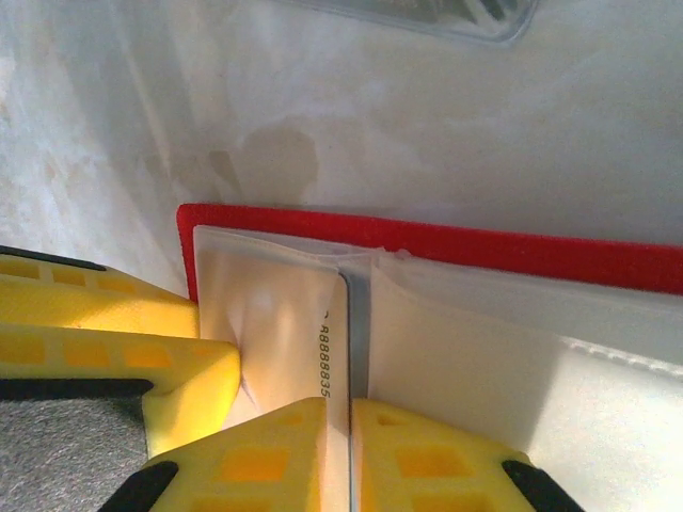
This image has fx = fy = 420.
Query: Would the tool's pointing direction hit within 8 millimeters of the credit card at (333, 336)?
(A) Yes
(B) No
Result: (B) No
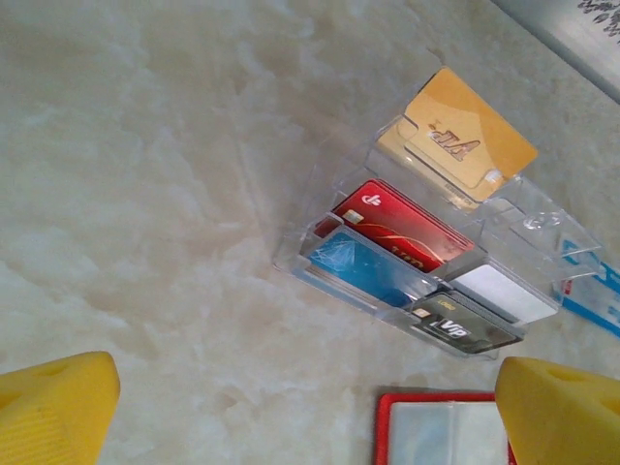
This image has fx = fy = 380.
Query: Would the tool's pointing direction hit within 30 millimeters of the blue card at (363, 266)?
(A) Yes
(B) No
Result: (B) No
